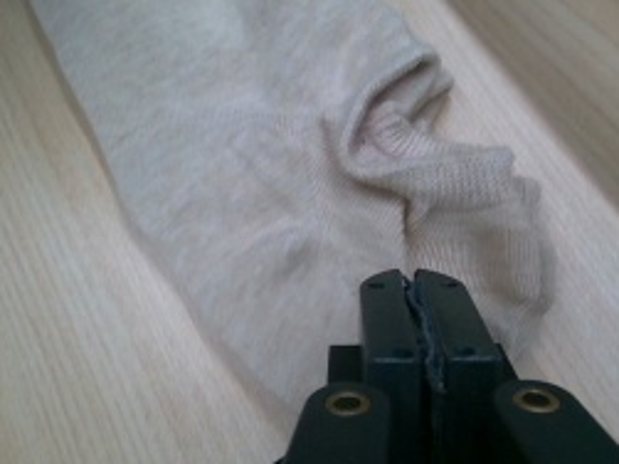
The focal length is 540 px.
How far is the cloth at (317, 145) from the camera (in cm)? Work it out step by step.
Real span ≈ 9.1 cm
Edge pixels: (133, 228), (447, 88)
Span in pixels = √((447 - 133)² + (228 - 88)²) = 344 px
Distance = focal length · real span / span in pixels = 540 · 9.1 / 344 = 14.3 cm
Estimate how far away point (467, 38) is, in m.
0.150
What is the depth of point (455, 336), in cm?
6.9
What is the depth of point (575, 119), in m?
0.141
